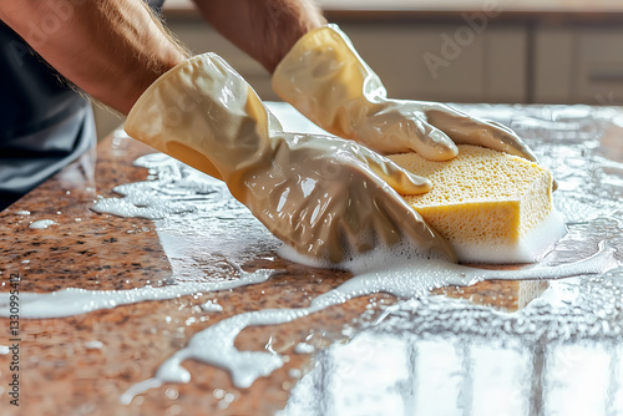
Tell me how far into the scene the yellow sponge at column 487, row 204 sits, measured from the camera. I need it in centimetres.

About 77.7 cm

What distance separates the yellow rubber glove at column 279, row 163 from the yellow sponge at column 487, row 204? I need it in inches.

About 5.9 in

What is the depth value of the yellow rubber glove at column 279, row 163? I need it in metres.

About 0.801 m

